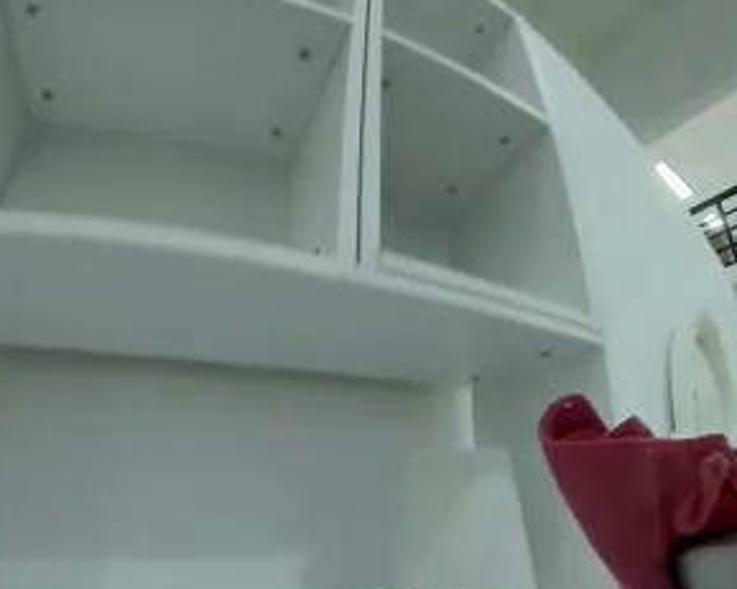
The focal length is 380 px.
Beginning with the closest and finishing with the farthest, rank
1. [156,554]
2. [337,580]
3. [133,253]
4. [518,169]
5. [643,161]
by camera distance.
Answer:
[133,253], [156,554], [337,580], [518,169], [643,161]

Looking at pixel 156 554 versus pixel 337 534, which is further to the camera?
pixel 337 534

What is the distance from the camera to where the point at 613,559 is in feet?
0.377

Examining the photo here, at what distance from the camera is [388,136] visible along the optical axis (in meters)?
0.541

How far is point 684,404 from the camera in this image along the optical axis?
0.794 m

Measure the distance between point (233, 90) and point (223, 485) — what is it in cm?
46.8

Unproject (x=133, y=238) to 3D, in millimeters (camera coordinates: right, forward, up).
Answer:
(-133, 213, 38)

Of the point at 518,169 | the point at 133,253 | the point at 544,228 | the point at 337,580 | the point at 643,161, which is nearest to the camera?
the point at 133,253

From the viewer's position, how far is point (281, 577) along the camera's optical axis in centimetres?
35.3

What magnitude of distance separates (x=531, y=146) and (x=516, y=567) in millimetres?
530

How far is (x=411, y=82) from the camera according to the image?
18.36 inches

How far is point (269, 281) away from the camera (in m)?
0.264

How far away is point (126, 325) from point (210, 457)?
17.3 cm

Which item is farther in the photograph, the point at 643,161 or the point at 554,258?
the point at 643,161

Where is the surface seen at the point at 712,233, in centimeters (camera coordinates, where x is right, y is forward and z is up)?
(329.3, 308.6, 83.4)

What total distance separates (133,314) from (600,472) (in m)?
0.338

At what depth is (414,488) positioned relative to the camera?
32.3cm

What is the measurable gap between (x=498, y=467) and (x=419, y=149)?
444mm

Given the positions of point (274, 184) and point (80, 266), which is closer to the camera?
point (80, 266)

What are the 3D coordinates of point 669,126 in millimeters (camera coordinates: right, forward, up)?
(3579, 4089, 2342)

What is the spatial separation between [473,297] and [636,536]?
213mm

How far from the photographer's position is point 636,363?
779 mm

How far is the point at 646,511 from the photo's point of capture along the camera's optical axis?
112 millimetres
